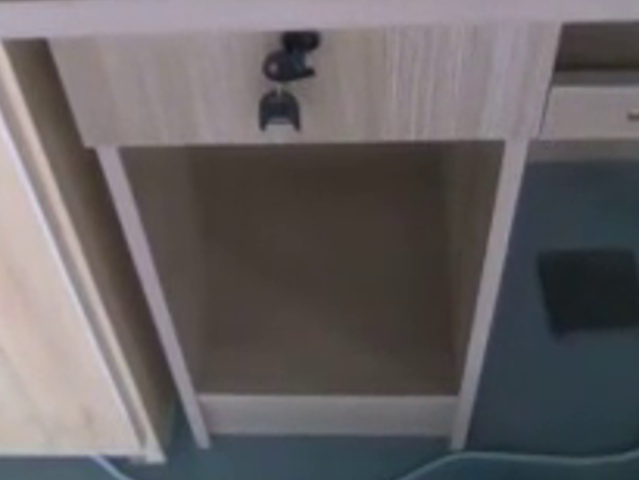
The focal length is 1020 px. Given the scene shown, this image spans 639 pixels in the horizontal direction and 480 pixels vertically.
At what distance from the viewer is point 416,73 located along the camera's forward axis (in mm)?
582

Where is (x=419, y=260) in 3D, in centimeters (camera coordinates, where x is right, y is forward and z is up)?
(10.5, 109.2, -2.0)

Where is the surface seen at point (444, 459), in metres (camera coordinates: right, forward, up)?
(0.132, 1.116, -0.232)

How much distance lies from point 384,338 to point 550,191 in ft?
1.17

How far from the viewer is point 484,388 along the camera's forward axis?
1.16m

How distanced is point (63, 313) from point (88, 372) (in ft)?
0.33

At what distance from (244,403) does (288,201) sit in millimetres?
234

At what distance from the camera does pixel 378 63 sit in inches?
22.63

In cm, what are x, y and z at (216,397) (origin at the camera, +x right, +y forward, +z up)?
(-10.1, 101.5, -15.5)

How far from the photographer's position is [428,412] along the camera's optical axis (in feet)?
3.42

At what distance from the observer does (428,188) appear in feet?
3.75

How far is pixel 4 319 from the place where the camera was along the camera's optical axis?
0.79 metres

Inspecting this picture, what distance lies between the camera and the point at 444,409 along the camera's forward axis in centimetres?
103.4

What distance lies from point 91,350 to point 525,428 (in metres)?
0.52

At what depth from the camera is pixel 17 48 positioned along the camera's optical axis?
1.860 feet

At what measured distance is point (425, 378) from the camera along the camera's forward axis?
1019mm

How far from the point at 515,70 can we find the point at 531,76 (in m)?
0.01
